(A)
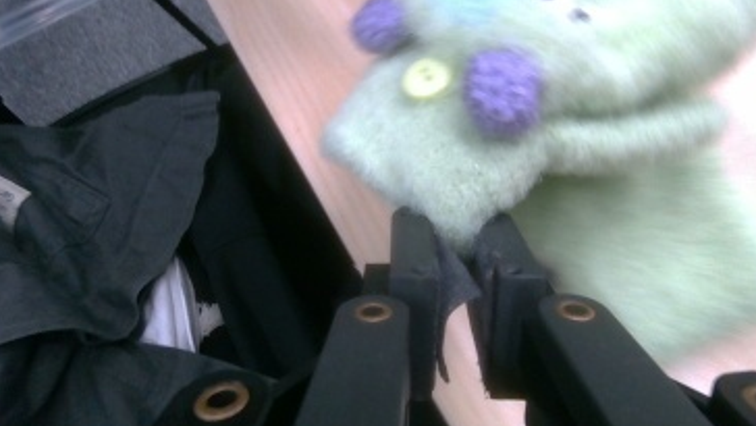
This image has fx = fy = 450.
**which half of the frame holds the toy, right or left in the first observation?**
Right

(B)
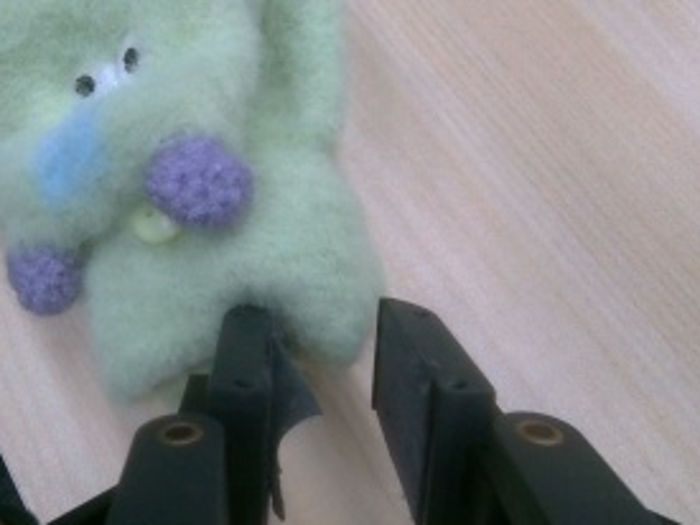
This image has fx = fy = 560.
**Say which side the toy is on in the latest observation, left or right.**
Left

